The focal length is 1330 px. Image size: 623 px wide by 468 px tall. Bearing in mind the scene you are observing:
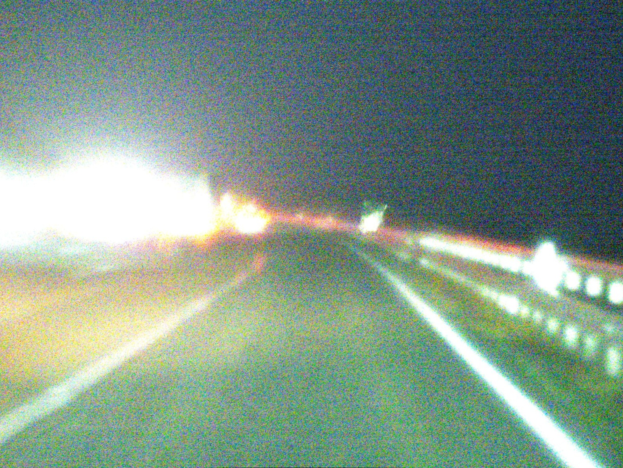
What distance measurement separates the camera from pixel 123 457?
8.20 metres

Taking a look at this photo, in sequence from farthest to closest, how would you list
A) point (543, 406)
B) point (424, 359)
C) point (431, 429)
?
point (424, 359), point (543, 406), point (431, 429)

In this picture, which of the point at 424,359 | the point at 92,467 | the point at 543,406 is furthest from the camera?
the point at 424,359

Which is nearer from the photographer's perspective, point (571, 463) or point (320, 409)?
point (571, 463)

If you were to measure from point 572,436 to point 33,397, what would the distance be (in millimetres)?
4330

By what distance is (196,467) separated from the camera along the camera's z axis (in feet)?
26.1

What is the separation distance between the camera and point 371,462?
8.20 m

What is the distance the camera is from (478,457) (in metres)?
8.59

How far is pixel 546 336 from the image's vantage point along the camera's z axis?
17.0 metres

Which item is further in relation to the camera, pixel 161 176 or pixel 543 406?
pixel 161 176

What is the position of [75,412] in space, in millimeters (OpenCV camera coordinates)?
(-1784, 1338, 10085)

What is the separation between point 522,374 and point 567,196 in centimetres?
385

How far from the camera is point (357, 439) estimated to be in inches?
359

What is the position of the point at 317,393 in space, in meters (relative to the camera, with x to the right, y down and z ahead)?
(0.05, 1.34, 11.35)

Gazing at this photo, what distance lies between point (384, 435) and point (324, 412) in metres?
1.28

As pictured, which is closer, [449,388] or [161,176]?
[449,388]

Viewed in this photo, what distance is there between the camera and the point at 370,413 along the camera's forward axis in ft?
33.5

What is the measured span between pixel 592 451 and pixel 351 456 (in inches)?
65.0

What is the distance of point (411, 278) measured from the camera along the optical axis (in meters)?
31.5

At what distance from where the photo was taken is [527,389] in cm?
1179

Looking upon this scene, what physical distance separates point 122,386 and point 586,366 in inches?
206

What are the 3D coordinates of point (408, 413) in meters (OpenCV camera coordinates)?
(0.75, 1.38, 10.37)

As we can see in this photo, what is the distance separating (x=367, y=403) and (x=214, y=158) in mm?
67994
